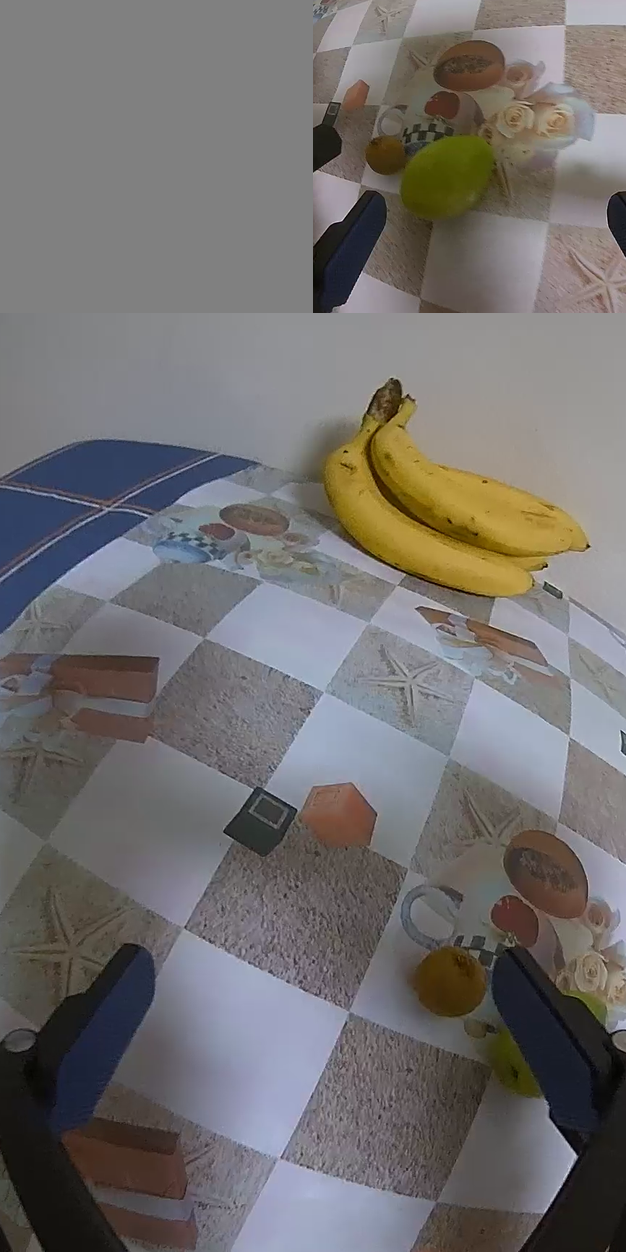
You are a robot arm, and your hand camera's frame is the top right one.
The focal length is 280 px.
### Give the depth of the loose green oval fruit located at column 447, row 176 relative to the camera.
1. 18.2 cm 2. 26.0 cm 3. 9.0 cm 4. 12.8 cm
4

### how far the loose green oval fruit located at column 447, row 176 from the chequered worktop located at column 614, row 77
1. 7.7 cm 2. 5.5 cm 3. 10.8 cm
3

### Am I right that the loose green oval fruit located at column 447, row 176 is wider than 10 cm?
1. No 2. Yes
1

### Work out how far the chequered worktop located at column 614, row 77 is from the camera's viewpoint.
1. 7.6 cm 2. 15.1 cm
2

